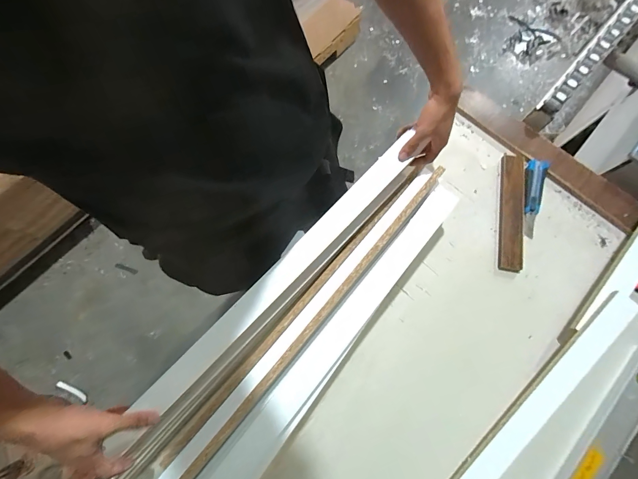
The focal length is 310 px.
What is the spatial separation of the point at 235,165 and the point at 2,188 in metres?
1.22

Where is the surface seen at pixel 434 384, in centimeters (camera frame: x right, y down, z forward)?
(21.9, 27.4, 58.5)

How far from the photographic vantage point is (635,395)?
0.57 meters

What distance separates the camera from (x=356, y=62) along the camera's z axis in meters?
1.74

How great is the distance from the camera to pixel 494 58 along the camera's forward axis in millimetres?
1794

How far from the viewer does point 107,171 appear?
0.34 meters

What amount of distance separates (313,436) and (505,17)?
2454 millimetres

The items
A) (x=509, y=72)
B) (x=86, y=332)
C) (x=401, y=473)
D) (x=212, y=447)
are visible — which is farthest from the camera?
(x=509, y=72)

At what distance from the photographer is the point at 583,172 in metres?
0.68

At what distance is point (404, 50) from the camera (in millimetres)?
1744

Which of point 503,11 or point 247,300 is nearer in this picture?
point 247,300

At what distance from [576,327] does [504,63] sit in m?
1.78

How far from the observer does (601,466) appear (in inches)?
20.84

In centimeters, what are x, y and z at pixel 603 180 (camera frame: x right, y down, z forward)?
(62.8, -13.0, 68.4)

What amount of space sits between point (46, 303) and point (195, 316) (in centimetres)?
63.2

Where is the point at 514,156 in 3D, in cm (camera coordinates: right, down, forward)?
(44.9, -18.9, 70.9)

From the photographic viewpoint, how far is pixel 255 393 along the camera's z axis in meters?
0.51

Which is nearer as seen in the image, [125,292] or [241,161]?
[241,161]

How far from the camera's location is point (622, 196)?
67.2cm

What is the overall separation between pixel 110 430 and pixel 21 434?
9.3 cm

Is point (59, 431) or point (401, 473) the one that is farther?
point (401, 473)

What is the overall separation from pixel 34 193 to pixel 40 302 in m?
0.55

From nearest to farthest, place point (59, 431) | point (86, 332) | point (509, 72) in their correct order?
point (59, 431) → point (86, 332) → point (509, 72)
